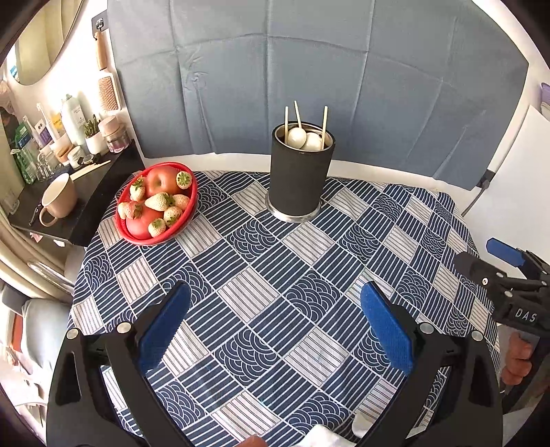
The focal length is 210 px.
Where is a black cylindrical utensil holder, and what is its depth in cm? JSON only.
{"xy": [298, 173], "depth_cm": 32.8}
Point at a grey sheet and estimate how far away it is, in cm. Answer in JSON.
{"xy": [421, 83], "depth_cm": 31.6}
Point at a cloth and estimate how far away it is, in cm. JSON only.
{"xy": [275, 351], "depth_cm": 27.2}
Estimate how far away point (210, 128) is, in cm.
47.1
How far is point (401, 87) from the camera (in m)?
0.339
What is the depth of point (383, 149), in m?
0.487
